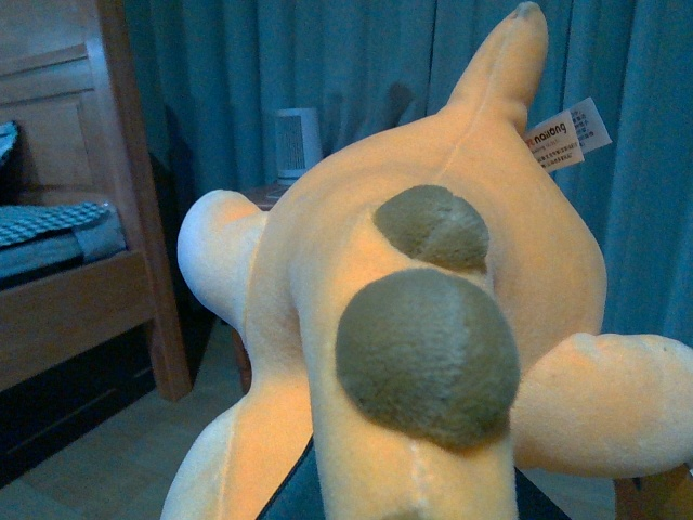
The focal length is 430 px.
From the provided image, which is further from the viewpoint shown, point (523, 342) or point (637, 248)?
point (637, 248)

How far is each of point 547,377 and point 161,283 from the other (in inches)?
38.63

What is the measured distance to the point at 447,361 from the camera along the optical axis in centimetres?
5.3

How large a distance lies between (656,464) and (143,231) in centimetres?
96.7

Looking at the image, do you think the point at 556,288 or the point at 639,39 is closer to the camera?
the point at 556,288

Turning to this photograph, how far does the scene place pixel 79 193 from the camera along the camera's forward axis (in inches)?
38.89

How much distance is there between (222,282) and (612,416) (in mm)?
114

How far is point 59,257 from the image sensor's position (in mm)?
826

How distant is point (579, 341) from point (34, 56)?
1190mm

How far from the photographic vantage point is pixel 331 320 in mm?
64

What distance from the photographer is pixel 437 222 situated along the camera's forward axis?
66mm

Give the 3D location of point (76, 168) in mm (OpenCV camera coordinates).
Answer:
(-612, -219, 967)

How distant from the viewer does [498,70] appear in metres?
0.16

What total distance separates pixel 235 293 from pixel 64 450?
3.401 feet

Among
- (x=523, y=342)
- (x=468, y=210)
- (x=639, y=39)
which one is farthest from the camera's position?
(x=639, y=39)

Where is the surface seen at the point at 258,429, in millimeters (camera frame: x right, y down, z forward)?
(-23, 42, 110)

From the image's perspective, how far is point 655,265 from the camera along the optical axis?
0.87 meters

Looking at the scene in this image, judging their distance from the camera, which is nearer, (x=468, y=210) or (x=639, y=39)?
(x=468, y=210)

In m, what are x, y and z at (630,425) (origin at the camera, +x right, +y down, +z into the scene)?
(0.069, 0.039, 0.104)

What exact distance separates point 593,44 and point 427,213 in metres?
0.96

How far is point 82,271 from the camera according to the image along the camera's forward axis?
2.732 feet

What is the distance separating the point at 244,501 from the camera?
4.00 inches

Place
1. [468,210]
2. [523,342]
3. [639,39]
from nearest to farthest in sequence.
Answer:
1. [468,210]
2. [523,342]
3. [639,39]
